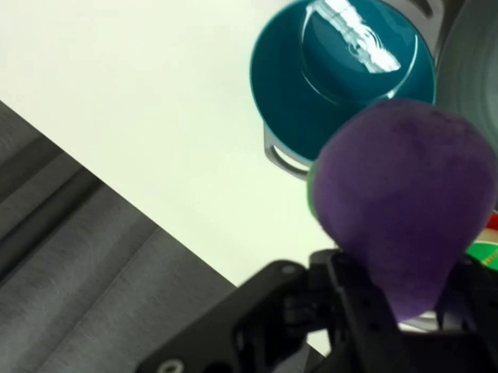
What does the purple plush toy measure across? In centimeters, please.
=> 5.6 cm.
